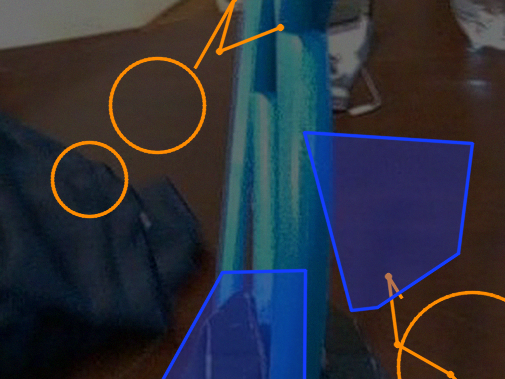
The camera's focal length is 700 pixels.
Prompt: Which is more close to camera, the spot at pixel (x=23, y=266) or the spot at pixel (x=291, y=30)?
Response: spot at pixel (x=291, y=30)

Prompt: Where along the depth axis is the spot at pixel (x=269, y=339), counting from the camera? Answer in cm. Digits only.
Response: 8.7

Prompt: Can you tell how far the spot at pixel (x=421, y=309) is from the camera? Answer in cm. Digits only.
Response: 27.3

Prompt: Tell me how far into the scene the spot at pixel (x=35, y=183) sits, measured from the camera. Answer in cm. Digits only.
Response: 30.2

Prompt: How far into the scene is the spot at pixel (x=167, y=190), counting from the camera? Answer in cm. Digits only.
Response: 37.2

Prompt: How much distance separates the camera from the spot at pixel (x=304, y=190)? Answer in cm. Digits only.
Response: 7.1

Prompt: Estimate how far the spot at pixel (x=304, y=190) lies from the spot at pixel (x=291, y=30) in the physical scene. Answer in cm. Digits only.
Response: 1.7

